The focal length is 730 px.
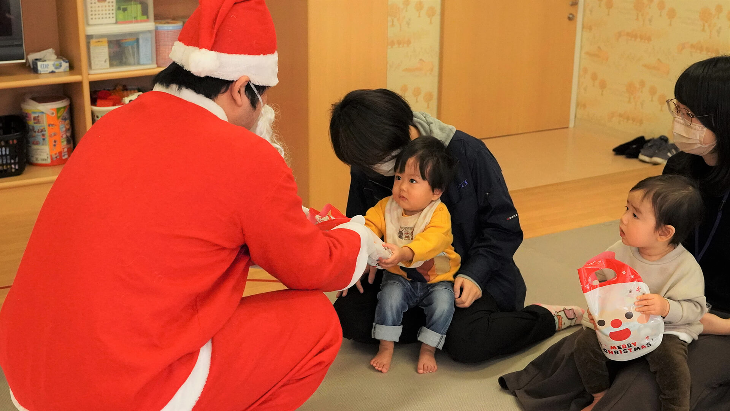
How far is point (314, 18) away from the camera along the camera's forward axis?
295cm

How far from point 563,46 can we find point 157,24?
10.4ft

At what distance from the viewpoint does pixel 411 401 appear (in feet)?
6.66

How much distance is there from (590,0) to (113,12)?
3446 mm

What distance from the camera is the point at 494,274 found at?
2254mm

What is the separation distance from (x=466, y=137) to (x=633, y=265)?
2.00ft

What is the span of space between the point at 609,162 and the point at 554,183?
64 centimetres

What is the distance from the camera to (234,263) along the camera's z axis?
1.53 m

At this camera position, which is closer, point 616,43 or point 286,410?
point 286,410

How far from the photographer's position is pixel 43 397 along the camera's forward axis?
138 cm

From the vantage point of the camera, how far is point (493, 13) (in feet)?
15.6

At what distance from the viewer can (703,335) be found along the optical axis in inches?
71.0

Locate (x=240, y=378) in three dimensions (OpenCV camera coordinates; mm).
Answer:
(-257, 357, 1512)

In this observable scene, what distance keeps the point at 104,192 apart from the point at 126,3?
1757 mm

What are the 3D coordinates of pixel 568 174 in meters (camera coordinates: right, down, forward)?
(1.17, -0.18, 4.23)

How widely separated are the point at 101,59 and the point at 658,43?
3.43 meters

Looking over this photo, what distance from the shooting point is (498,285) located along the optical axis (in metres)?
2.25

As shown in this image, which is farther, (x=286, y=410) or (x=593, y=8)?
(x=593, y=8)

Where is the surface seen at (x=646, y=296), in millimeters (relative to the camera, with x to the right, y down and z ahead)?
(649, 209, 1690)

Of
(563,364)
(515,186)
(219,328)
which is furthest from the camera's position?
(515,186)

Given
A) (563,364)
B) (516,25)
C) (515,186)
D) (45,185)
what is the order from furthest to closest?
(516,25) > (515,186) > (45,185) > (563,364)

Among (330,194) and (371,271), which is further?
(330,194)

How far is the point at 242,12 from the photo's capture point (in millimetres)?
1492
